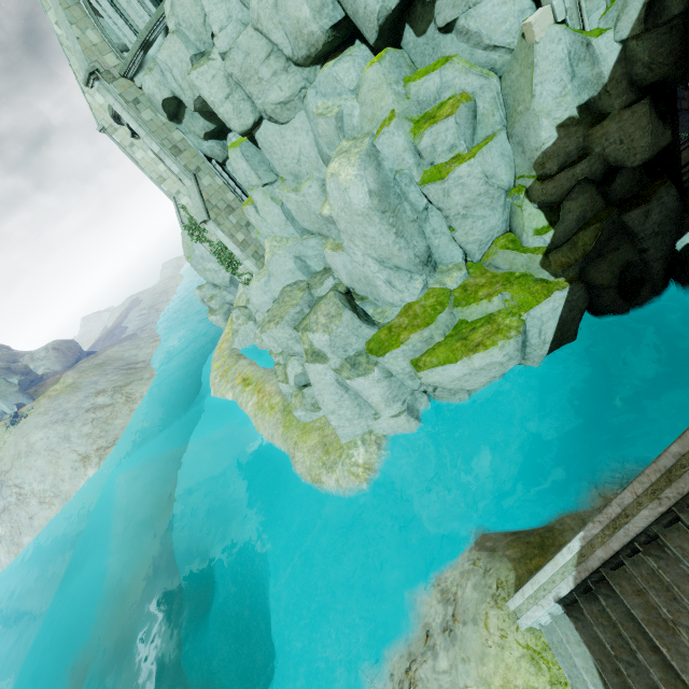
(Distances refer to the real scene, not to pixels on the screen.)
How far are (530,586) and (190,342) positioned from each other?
4297cm

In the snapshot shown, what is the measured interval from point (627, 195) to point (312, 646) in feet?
51.6

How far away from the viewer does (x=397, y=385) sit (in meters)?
12.3

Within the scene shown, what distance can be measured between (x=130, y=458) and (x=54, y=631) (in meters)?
11.7

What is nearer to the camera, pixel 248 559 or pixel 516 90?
pixel 516 90

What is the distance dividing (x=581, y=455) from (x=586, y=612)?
4.70 meters

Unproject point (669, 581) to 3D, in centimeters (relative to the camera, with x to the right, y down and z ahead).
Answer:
(448, 327, 475)

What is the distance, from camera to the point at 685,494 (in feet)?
15.2

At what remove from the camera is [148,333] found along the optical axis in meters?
53.5

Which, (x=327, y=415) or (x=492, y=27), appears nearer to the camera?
(x=492, y=27)

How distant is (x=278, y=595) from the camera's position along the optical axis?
12.2 metres

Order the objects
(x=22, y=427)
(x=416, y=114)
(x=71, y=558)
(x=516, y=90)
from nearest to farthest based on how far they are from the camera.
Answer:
1. (x=516, y=90)
2. (x=416, y=114)
3. (x=71, y=558)
4. (x=22, y=427)

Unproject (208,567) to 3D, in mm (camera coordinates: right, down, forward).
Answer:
(-7709, 12645, 19500)

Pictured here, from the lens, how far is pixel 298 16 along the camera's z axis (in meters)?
9.66

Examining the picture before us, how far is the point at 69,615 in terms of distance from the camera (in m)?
23.1

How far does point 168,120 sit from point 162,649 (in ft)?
90.7

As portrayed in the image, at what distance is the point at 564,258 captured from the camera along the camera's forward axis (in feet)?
32.1

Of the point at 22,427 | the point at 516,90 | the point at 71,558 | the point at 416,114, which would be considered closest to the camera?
the point at 516,90

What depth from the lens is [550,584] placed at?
244 inches

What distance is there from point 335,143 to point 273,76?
9.45 feet

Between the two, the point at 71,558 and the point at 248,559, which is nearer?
the point at 248,559

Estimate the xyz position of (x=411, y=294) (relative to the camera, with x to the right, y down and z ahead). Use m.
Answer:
(2.33, -1.74, 11.95)

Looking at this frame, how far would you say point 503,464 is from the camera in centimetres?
1070
